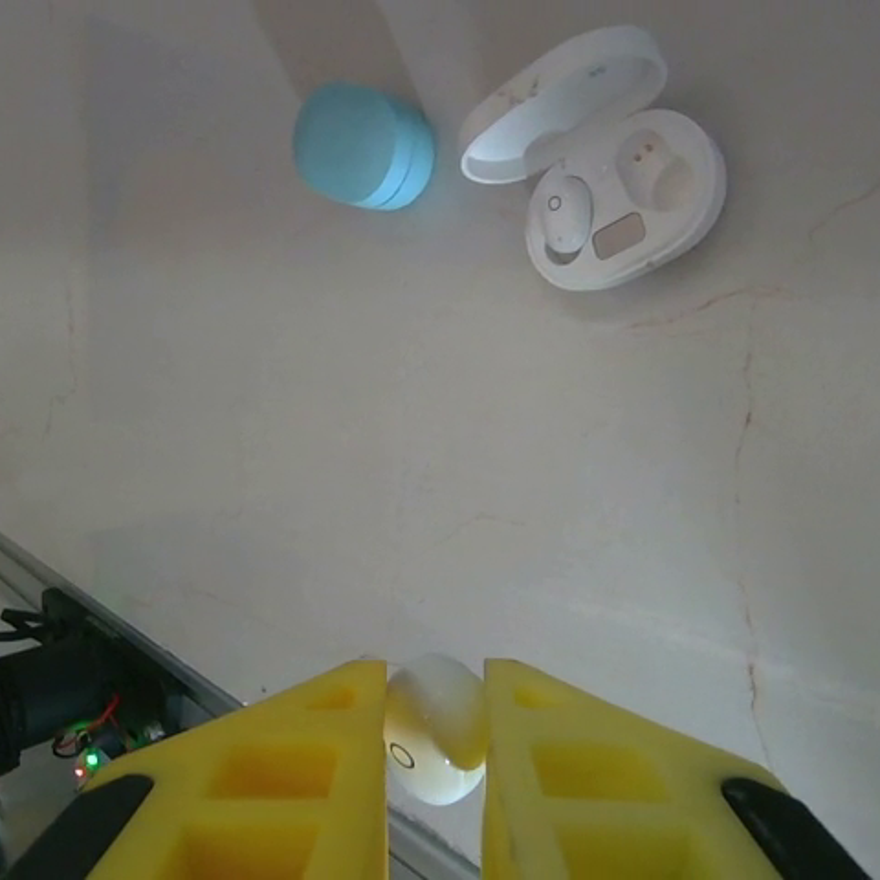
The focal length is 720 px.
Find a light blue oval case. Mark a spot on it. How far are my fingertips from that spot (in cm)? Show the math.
Where the fingertips would meet: at (437, 697), depth ≈ 9.4 cm
Light blue oval case: at (363, 145), depth ≈ 25.4 cm
Ahead = object depth - fingertip depth = 25.4 - 9.4 = 16.0 cm
Right of the fingertips ≈ -2.4 cm
Down from the fingertips ≈ -13.8 cm
Straight-line distance = √(ahead² + right² + down²) = √(16.0² + (-2.4)² + (-13.8)²) = 21.3 cm
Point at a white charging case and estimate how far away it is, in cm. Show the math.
Pixel: (571, 114)
Opposite edges: (533, 63), (652, 267)
Apparent size = √((652 - 533)² + (267 - 63)²) = 236 px
Actual size ≈ 6.1 cm
Distance from the camera = focal length · actual size / apparent size = 720 · 6.1 / 236 = 18.6 cm
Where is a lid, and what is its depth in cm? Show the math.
Pixel: (611, 65)
Opposite edges: (460, 163), (655, 43)
Apparent size = √((655 - 460)² + (163 - 43)²) = 229 px
Actual size ≈ 5.6 cm
Distance from the camera = focal length · actual size / apparent size = 720 · 5.6 / 229 = 17.6 cm
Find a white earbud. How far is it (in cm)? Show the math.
Pixel: (437, 719)
Opposite edges: (435, 655), (435, 803)
Apparent size = 803 - 655 = 148 px
Actual size ≈ 2.0 cm
Distance from the camera = focal length · actual size / apparent size = 720 · 2.0 / 148 = 9.7 cm
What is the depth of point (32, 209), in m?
0.532
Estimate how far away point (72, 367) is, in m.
0.508
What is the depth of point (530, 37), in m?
0.234
